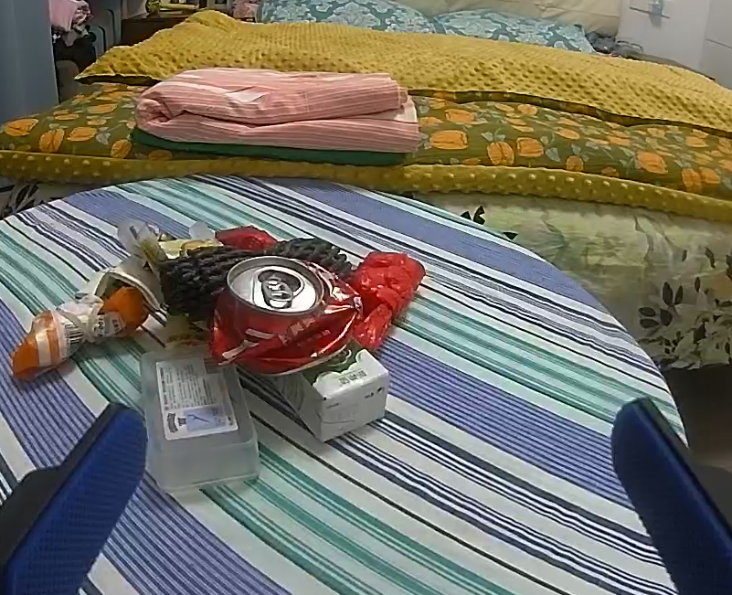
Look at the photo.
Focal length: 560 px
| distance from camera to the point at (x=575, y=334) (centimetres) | 44.4 |
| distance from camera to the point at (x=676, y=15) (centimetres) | 234.3 |
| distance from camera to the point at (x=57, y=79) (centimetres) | 181.5 |
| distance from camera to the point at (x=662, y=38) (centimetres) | 241.5 |
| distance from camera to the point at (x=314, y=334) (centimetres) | 30.7 |
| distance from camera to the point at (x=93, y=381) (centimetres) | 34.8 |
